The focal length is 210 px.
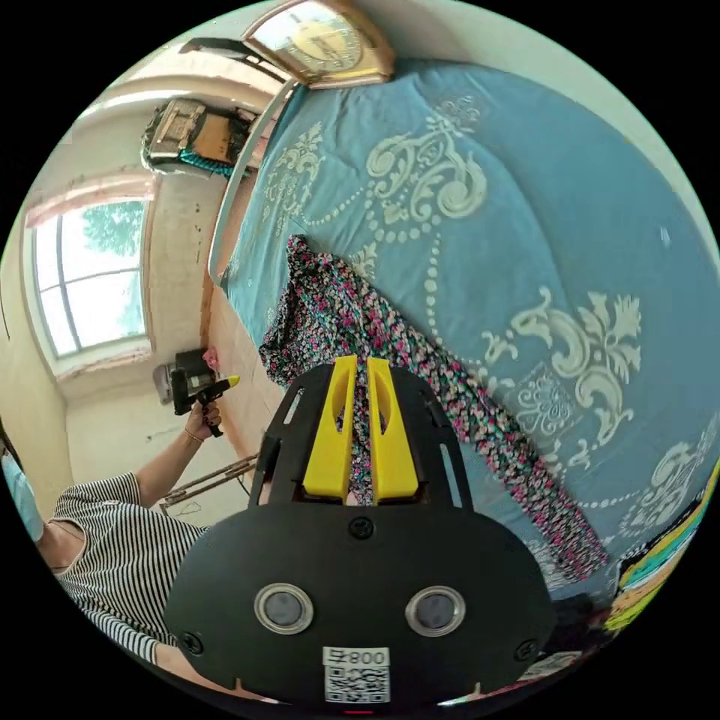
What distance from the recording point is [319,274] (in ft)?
1.377

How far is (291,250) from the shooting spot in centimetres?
42.6

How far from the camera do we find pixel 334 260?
1.262 feet
